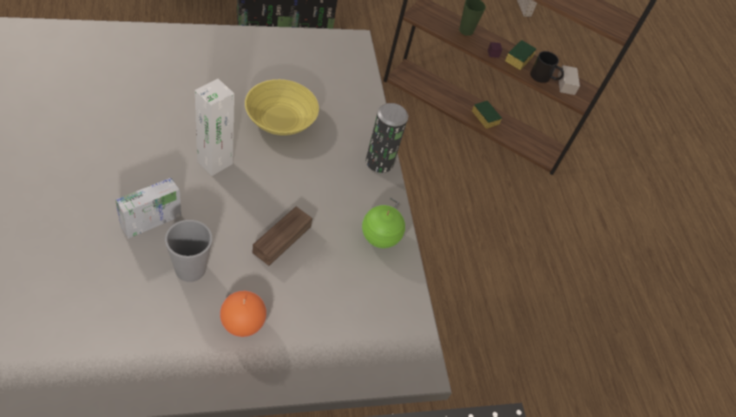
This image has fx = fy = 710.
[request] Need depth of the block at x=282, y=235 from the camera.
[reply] Its depth is about 1148 millimeters.
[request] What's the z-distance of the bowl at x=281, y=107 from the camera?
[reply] 1350 millimeters.
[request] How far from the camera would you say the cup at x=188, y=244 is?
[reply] About 1104 millimeters.
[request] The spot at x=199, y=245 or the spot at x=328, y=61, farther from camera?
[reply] The spot at x=328, y=61 sits farther back.
